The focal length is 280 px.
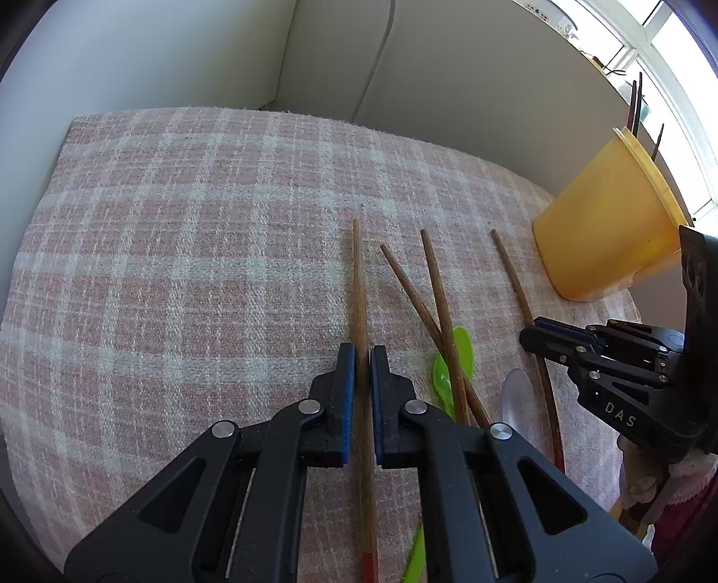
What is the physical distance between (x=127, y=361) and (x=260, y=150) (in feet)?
0.475

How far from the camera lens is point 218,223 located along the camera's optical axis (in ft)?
0.423

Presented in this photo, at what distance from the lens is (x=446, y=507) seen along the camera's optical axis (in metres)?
0.042

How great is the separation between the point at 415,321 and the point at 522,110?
0.322 metres

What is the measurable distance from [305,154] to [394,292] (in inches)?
4.22

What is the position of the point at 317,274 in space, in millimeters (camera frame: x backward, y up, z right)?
(-136, 5, -21)

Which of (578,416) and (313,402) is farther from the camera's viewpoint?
(578,416)

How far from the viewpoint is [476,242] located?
186 mm

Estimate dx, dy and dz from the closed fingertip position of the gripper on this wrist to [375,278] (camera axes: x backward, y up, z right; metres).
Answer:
(-0.016, 0.038, 0.008)

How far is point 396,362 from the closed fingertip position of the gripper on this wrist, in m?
0.019

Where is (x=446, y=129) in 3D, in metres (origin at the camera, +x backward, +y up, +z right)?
(-0.330, 0.216, 0.121)

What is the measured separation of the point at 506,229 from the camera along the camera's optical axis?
0.207m

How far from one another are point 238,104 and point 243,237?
1.077 feet

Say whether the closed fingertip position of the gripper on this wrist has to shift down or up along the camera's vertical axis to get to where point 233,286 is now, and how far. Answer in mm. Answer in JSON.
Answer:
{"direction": "up", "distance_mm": 34}

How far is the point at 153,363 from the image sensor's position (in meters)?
0.093

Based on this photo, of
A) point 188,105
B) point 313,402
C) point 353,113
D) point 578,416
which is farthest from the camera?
point 353,113

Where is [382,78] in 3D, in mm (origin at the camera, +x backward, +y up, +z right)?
(-302, 282, 30)

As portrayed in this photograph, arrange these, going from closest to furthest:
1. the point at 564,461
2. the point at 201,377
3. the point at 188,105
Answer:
the point at 201,377 → the point at 564,461 → the point at 188,105

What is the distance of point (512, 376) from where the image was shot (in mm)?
149

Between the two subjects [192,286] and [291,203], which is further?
[291,203]

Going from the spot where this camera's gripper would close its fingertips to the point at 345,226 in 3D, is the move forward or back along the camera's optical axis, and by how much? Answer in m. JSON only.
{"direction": "forward", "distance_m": 0.023}

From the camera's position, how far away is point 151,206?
4.64 inches

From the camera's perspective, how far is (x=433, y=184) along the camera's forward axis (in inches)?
7.76

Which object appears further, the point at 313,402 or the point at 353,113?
the point at 353,113

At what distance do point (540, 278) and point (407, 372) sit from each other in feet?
0.505

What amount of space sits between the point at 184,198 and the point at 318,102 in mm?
342

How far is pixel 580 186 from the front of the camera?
16.5 centimetres
